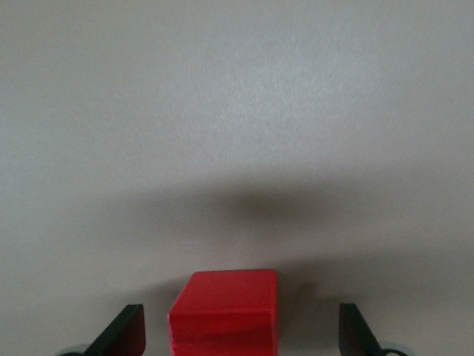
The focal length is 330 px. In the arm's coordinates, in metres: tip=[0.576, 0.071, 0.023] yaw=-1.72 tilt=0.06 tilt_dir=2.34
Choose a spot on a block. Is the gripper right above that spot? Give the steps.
Block: at (225, 328)
Where the gripper would land: (242, 311)
Offset right in the image ≈ -0.005 m
Offset up in the image ≈ 0.002 m
Image right, in the arm's axes = (cos(yaw), sin(yaw)) = (cos(-1.72), sin(-1.72)) = (-0.149, -0.989)
Image up, in the arm's axes = (-sin(yaw), cos(yaw)) = (0.989, -0.149)
Move = offset right × image right + offset up × image up = -0.005 × (-0.149, -0.989) + 0.002 × (0.989, -0.149) = (0.003, 0.005) m
Target = tip + move = (0.576, 0.071) + (0.003, 0.005) = (0.579, 0.076) m
Distance to move = √(0.003² + 0.005²) = 0.006 m
Lined up (within 0.02 m)? 0.006 < 0.02, so yes
